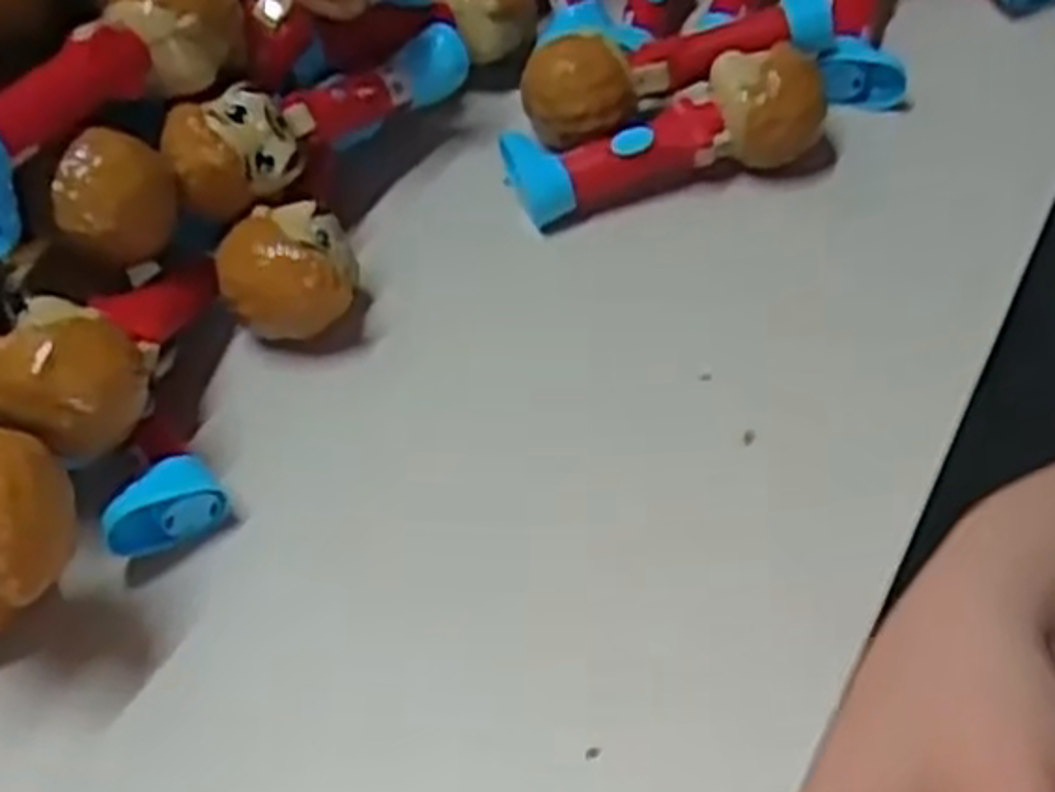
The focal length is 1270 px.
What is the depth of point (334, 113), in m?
0.440
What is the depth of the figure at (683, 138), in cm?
48.4
